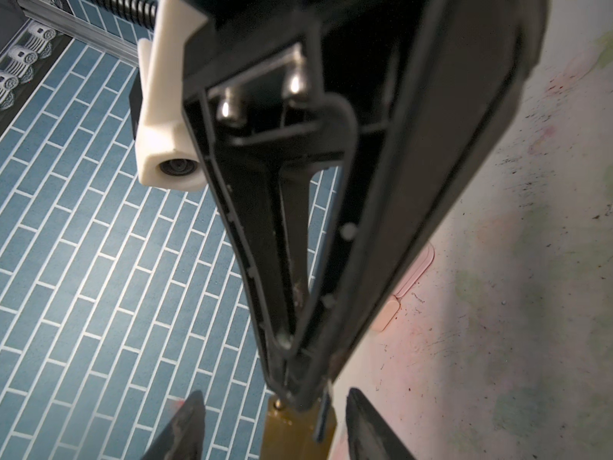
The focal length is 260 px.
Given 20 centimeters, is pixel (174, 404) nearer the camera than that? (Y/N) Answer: N
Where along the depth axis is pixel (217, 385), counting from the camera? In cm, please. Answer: 53.9 centimeters
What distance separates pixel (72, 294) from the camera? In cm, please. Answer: 48.2 centimeters
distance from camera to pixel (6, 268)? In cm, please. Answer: 45.1 centimeters
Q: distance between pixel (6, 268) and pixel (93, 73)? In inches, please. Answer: 19.3 inches
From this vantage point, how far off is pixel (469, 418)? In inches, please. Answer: 10.0 inches
